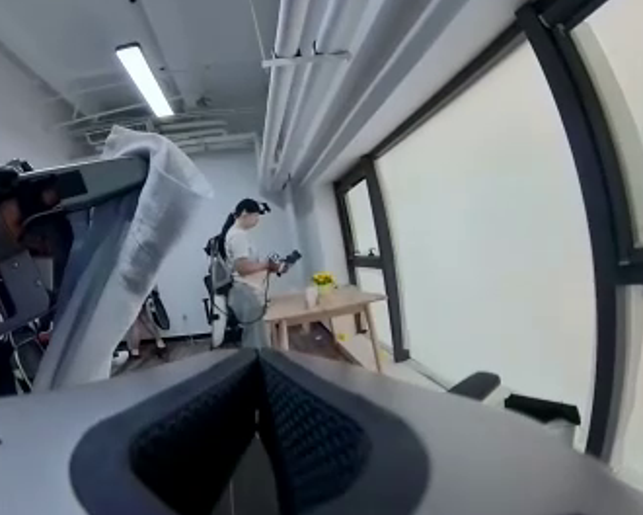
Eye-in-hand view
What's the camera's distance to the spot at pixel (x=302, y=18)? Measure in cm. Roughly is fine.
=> It's roughly 91 centimetres from the lens.
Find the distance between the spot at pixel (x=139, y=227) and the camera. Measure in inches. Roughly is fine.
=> The depth is 8 inches.
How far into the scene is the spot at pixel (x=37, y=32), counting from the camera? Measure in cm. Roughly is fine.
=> Its depth is about 135 centimetres.
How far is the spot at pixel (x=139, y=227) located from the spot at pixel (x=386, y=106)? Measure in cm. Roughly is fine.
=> I'd say 152 centimetres.
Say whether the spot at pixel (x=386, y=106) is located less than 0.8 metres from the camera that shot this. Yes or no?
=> no
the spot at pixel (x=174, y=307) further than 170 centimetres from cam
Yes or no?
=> yes
